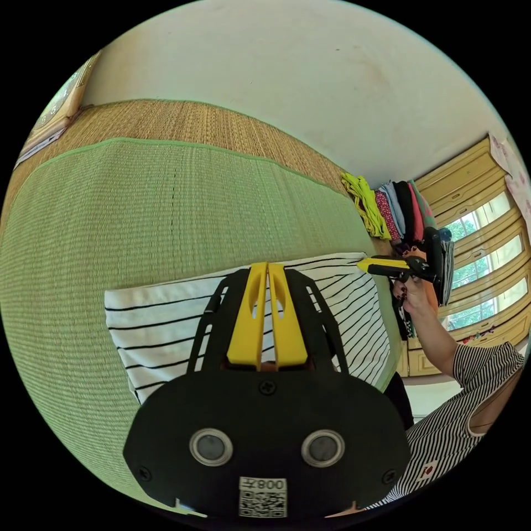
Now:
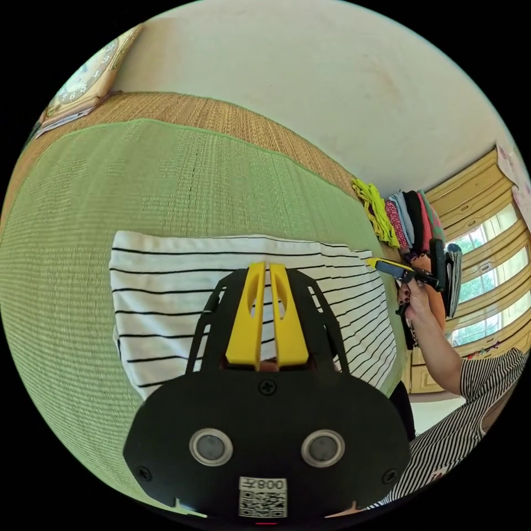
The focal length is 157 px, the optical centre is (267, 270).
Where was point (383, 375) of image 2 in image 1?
[378, 373]
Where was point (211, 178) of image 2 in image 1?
[192, 205]
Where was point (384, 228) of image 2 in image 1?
[375, 223]
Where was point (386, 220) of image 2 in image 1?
[377, 214]
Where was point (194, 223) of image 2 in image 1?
[181, 263]
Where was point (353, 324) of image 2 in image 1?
[347, 333]
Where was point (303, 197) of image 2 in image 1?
[292, 207]
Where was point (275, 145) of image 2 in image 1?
[259, 148]
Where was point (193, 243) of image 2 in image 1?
[183, 288]
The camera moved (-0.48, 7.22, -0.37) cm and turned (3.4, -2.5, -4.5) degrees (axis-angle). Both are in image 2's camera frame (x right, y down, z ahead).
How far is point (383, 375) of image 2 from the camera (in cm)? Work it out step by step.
In image 1: (378, 373)
Lens distortion: too large to triangulate
Depth by eye: about 36.3 cm
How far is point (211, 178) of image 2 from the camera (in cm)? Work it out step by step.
In image 1: (192, 205)
Lens distortion: too large to triangulate
Depth by eye: about 28.5 cm
